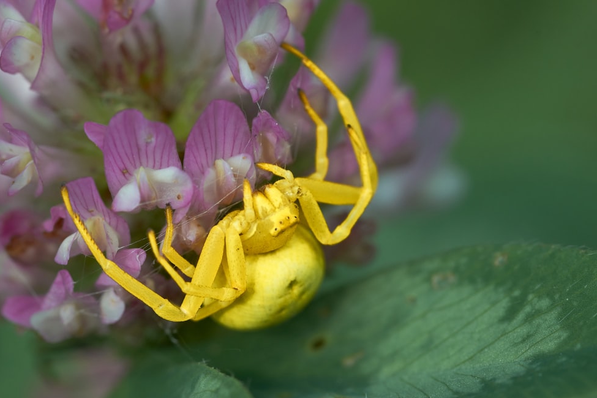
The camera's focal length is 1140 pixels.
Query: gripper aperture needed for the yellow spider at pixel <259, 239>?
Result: approximately 1.7 centimeters
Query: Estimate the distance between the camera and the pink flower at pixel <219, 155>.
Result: approximately 6.9 centimeters
